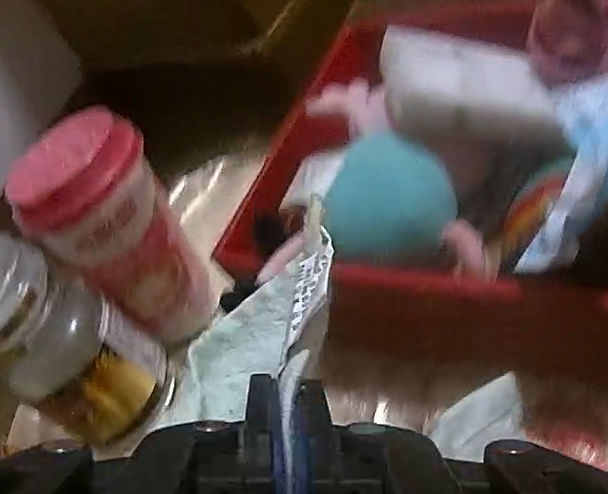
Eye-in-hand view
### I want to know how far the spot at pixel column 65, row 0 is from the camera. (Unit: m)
That's 1.005 m.

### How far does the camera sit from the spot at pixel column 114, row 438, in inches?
The camera is 14.4 in from the spot at pixel column 114, row 438.

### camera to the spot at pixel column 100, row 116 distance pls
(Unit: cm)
It's roughly 35.2 cm from the lens.

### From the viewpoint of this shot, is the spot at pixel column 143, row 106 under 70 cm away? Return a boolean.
false

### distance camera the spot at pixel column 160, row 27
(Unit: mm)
Somewhere near 953 mm.

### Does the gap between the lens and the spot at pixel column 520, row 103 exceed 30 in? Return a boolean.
false

